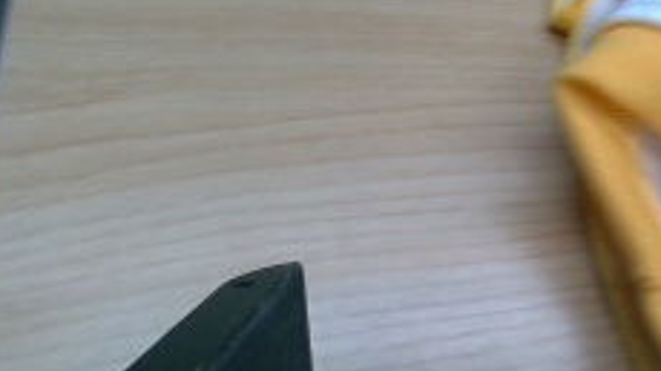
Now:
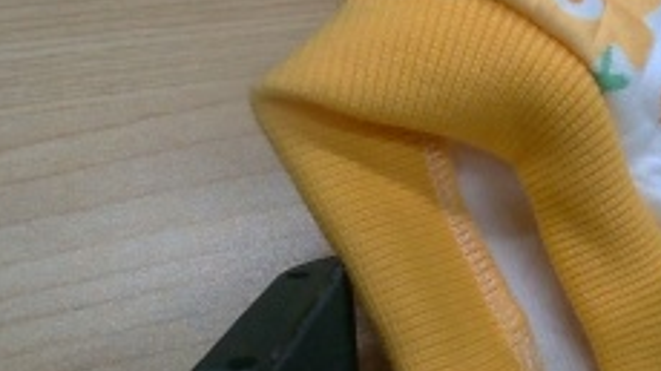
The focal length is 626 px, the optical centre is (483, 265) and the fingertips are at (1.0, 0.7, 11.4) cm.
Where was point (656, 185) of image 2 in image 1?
out of view
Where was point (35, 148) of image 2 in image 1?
[355, 116]
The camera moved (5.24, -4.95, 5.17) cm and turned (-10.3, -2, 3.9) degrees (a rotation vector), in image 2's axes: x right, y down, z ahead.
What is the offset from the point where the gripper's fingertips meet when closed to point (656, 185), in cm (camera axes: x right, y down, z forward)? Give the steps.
In image 1: out of view, so can't triangulate
Depth by eye ≈ 11.2 cm
Right of the camera = (x - centre x) × depth / focal length = (656 - 483) × 11.2 / 626 = 3.1 cm
Down from the camera = (y - centre y) × depth / focal length = (185 - 265) × 11.2 / 626 = -1.4 cm
From the fingertips = (right, down, depth) - fingertips = (3.1, -1.4, 11.2) - (1.0, 0.7, 11.4) = (2.1, -2.1, -0.2) cm
Between the fingers? no
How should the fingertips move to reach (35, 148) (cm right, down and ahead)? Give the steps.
In image 1: (355, 116)
Lens distortion: small
Without the rotation = (355, 116) rotated by (10.3, 2, -3.9) degrees = (356, 1)
Parallax in x = 356 - 35 = 321 px
Pixels from centre = 356 - 483 = -127 px
Depth = (focal length × move right - pixels from centre × move ahead) / parallax = (626 × 5.24 - (-127) × 5.17) / 321 = (3280.24 - (-656.59)) / 321 = 3936.83 / 321 = 12.3 cm
Right of the camera = (x - centre x) × depth / focal length = (35 - 483) × 12.3 / 626 = -8.8 cm
Down from the camera = (y - centre y) × depth / focal length = (148 - 265) × 12.3 / 626 = -2.3 cm
From the fingertips = (right, down, depth) - fingertips = (-8.8, -2.3, 12.3) - (1.0, 0.7, 11.4) = (-9.8, -3.0, 0.9) cm
Between the fingers? no
